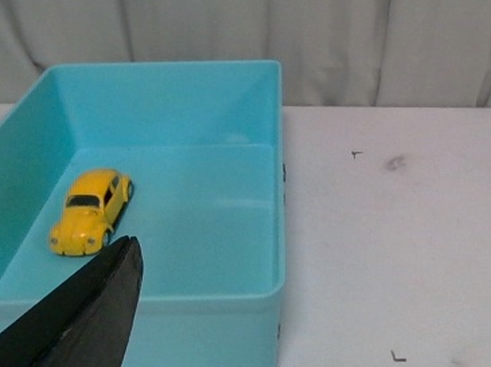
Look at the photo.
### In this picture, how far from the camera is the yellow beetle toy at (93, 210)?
about 17.7 inches

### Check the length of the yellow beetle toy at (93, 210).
about 3.3 inches

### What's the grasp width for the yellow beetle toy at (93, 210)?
about 1.8 inches

